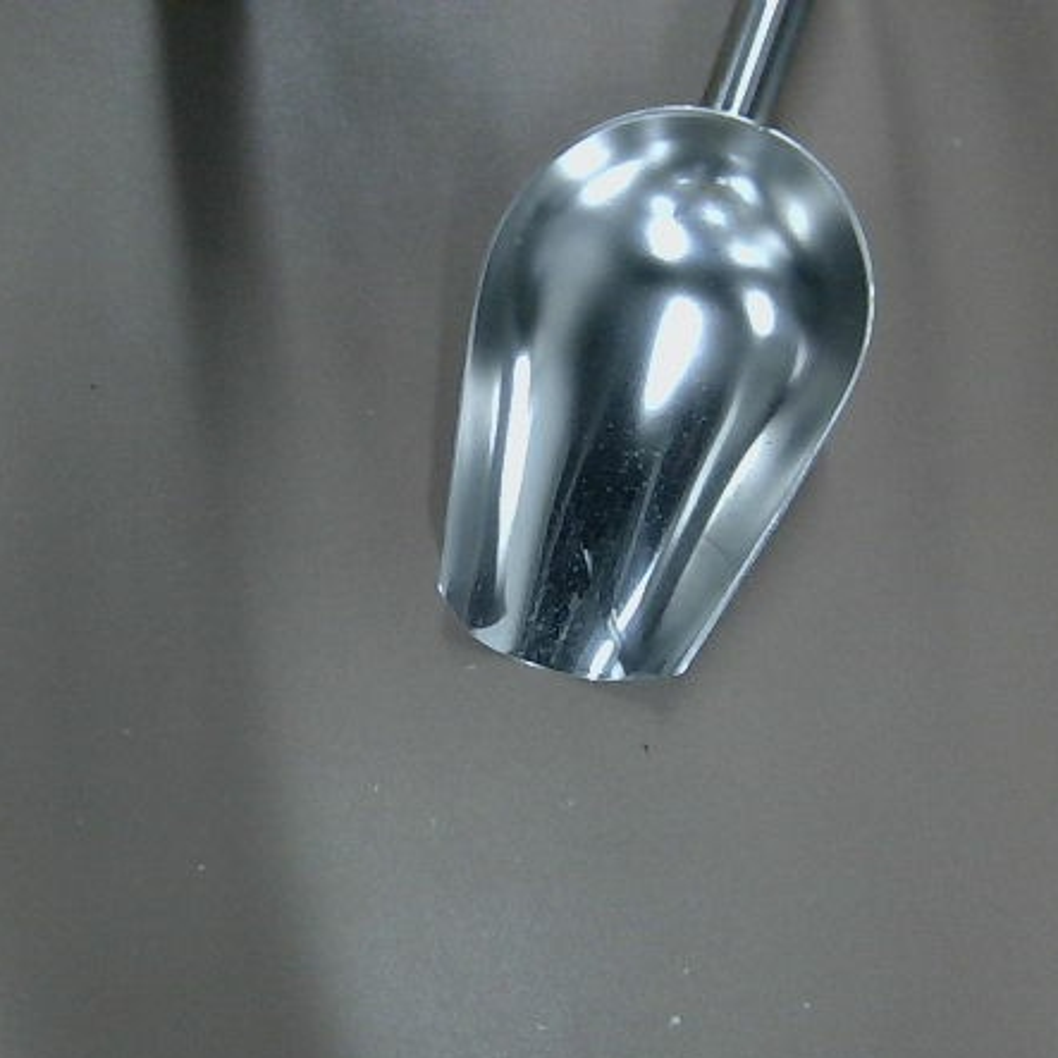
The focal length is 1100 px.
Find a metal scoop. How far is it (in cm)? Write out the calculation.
Pixel: (655, 407)
Edge pixels: (478, 282), (857, 383)
Apparent size = √((857 - 478)² + (383 - 282)²) = 392 px
Physical size ≈ 10.0 cm
Depth = focal length · physical size / apparent size = 1100 · 10.0 / 392 = 28.1 cm
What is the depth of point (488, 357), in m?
0.287
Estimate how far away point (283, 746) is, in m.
0.314
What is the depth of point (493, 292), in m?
0.284
